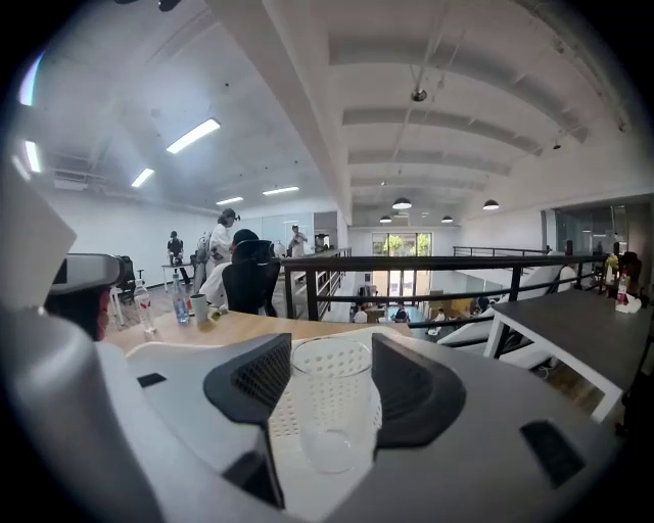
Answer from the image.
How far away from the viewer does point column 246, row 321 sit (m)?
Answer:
0.65
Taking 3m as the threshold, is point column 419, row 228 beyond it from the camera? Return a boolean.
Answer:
true
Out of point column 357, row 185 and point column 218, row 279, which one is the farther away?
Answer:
point column 357, row 185
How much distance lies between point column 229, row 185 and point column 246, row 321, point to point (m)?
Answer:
6.53
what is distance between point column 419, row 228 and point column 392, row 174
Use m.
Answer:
2.61
